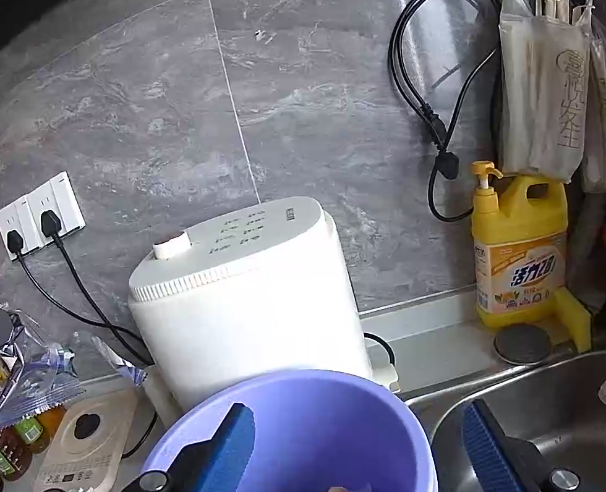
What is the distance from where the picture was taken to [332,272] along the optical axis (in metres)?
0.307

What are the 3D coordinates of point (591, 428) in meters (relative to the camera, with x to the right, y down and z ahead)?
(0.425, 0.259, 0.395)

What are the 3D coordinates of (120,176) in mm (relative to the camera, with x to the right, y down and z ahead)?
(-253, -103, 478)

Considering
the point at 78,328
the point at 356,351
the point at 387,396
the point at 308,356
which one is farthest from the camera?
the point at 78,328

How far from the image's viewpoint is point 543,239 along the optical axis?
42.9cm

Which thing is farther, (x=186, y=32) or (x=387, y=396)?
(x=186, y=32)

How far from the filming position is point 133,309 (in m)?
0.297

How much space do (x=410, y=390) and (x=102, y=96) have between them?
0.565 m

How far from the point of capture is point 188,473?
0.255ft

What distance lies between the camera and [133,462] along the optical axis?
0.432 m

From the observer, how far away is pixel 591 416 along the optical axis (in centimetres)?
39.7

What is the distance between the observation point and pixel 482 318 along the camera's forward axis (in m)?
0.498

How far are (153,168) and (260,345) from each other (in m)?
0.312

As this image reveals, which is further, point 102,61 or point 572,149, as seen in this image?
point 102,61

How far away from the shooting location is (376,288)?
53.9 cm

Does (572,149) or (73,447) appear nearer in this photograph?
(572,149)

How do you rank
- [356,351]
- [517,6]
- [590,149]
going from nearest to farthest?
[356,351] < [517,6] < [590,149]

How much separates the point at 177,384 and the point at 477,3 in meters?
0.575

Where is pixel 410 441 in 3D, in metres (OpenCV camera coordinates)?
(0.059, 0.110, 0.188)

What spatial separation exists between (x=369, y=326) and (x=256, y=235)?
292 mm

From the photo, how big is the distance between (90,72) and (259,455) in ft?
1.687

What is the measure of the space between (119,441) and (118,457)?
2.9 centimetres

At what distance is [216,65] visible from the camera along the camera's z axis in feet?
1.438
